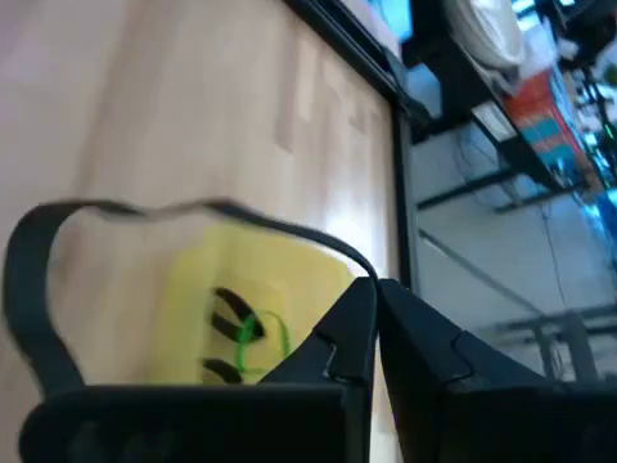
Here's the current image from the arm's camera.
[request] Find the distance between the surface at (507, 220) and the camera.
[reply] 144.1 in
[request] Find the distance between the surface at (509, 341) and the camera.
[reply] 114.9 in
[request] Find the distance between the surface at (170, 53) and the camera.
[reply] 13.5 in
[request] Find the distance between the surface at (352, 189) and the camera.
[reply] 18.8 in
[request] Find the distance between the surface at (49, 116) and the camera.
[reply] 10.3 in
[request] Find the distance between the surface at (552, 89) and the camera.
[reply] 49.5 in
